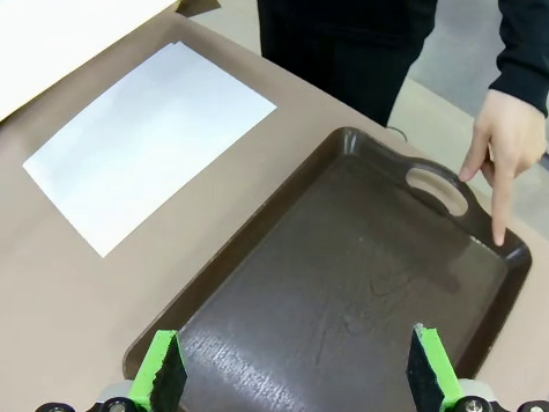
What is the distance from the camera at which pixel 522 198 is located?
5.179 feet

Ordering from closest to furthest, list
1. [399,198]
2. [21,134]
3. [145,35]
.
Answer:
[399,198]
[21,134]
[145,35]

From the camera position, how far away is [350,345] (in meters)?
0.41

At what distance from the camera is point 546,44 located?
1.152ft

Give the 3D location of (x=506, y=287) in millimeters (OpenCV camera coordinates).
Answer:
(271, 95, 430)

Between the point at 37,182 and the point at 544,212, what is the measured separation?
5.954 ft

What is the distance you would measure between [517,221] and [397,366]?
0.821 feet

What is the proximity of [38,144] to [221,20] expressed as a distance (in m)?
1.73

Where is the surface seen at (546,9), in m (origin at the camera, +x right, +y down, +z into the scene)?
(0.282, -0.209, 0.339)

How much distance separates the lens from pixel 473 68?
1.91 m

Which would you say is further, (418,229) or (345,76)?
(345,76)

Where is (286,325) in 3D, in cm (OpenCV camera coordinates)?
(1.1, 12.4, 42.3)

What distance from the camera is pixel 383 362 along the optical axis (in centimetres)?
40.3

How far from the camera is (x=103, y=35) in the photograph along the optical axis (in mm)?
388

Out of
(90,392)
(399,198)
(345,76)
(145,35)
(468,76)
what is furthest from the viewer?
(468,76)

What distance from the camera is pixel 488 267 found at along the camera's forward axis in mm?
449

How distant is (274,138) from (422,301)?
0.28 m

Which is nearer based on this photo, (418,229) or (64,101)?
(418,229)

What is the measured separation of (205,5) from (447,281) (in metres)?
2.12

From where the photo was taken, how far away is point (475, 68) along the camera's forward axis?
1.91m

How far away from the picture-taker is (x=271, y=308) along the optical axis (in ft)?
1.42

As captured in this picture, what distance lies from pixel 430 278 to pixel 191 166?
0.32 m

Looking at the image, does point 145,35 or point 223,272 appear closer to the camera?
point 223,272
